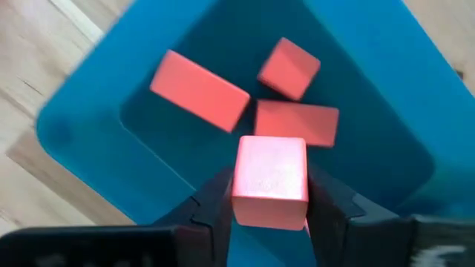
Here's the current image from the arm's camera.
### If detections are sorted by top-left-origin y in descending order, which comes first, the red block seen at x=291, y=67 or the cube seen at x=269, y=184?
the cube

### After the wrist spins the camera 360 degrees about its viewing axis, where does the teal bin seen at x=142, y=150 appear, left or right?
left

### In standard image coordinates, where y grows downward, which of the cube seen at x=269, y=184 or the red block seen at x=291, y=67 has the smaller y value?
the red block

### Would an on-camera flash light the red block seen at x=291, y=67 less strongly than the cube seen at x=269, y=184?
yes

